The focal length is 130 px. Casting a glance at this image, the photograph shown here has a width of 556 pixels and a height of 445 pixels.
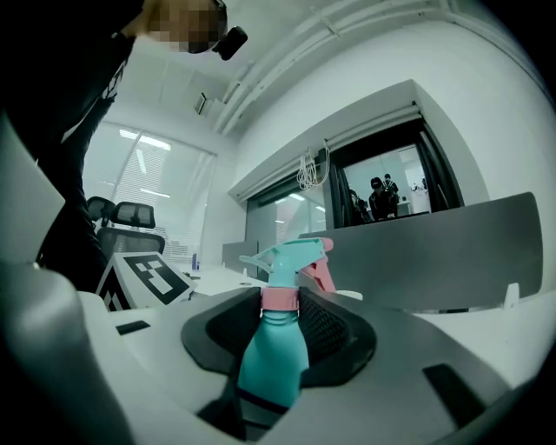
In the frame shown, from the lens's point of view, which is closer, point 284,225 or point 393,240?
point 393,240

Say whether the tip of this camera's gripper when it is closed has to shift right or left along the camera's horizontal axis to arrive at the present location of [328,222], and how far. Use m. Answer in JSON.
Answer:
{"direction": "right", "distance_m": 0.339}

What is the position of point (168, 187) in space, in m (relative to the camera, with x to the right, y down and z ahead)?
(-1.391, -0.460, 1.332)

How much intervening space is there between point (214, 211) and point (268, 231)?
2.610 feet

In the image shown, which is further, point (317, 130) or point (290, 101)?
point (290, 101)

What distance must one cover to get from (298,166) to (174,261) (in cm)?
171.3

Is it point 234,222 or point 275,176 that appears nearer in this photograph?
point 275,176

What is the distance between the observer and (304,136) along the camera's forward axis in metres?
0.859

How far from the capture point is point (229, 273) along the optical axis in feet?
3.178

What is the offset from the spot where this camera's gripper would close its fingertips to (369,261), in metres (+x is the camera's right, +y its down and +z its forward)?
(0.259, 0.051, 0.211)

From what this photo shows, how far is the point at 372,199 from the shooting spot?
90.4 cm

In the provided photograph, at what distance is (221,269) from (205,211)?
882mm

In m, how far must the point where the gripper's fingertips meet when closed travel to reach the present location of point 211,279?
0.792

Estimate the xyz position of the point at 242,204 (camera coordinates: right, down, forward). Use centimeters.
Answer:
(-55.7, -29.6, 197.1)

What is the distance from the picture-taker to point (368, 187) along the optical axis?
93.0 cm

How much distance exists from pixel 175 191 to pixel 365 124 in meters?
2.039

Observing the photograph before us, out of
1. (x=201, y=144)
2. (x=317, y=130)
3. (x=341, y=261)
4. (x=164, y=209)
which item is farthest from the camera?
(x=201, y=144)

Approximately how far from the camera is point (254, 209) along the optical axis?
1973mm

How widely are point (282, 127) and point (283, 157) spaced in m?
0.305

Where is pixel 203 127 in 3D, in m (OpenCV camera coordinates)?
(-1.196, -1.538, 1.646)

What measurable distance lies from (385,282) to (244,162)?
5.737ft

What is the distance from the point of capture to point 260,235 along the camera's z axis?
6.011ft

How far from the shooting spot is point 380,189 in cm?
85.6

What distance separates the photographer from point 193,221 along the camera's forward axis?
1.495 m

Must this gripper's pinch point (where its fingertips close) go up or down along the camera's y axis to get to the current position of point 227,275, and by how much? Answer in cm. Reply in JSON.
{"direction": "down", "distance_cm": 31.4}

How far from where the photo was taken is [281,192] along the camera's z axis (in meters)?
1.667

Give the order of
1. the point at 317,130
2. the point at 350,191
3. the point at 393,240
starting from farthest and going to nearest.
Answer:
the point at 350,191 → the point at 317,130 → the point at 393,240
